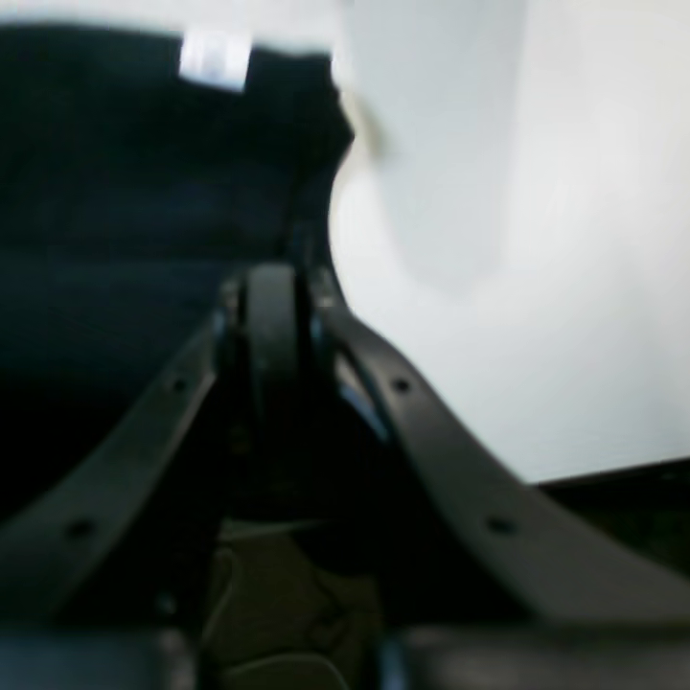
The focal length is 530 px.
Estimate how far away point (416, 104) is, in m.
0.301
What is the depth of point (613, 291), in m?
0.279
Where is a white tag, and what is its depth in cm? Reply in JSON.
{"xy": [216, 58], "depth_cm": 26.3}
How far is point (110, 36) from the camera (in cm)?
26.5
